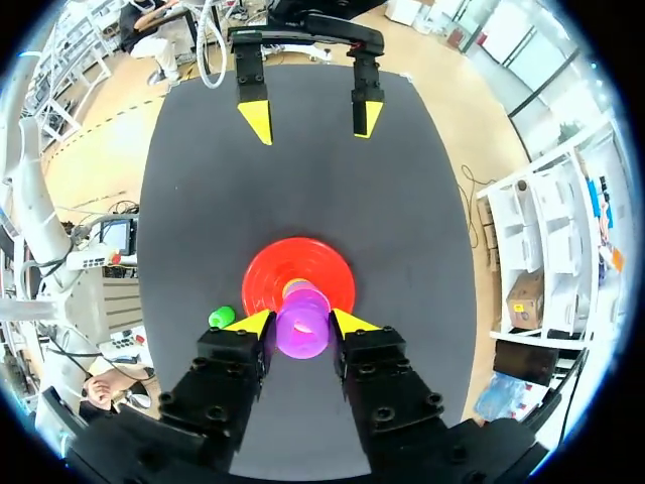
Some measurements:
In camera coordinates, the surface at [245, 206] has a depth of 33.7 centimeters.
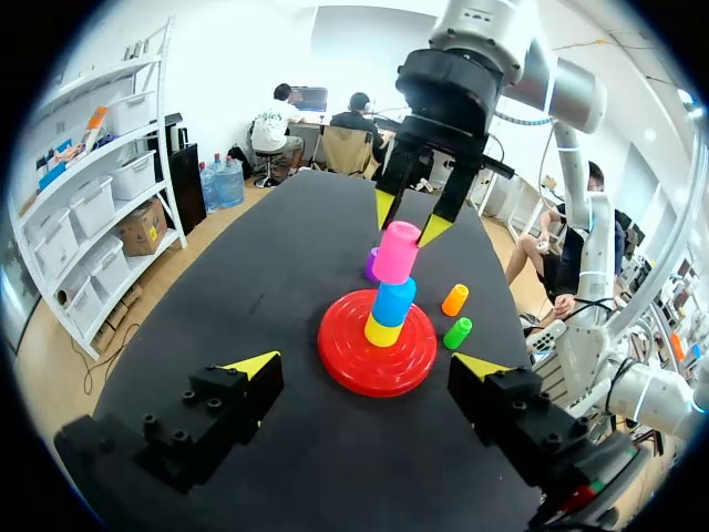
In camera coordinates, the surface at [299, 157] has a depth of 255.6 centimeters.
